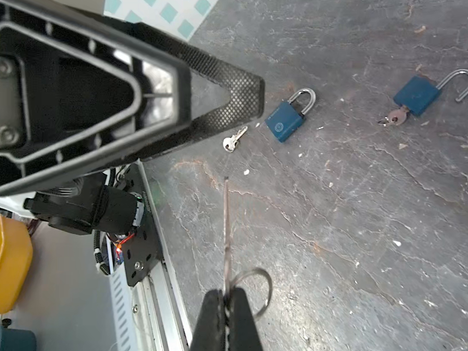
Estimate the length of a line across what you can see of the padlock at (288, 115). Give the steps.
True size ~ 6.6 cm
Endpoints: (272, 132), (313, 91)
Size in pixels = sqrt((313 - 272)**2 + (132 - 91)**2) = 58 px
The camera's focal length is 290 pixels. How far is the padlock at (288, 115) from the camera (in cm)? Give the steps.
Depth = focal length * true size / size in pixels = 290 * 6.6 / 58 = 33.0 cm
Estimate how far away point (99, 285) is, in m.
0.468
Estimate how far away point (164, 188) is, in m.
0.451
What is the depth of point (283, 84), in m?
0.367
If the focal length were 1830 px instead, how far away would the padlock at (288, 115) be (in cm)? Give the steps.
Depth = focal length * true size / size in pixels = 1830 * 6.6 / 58 = 208.2 cm
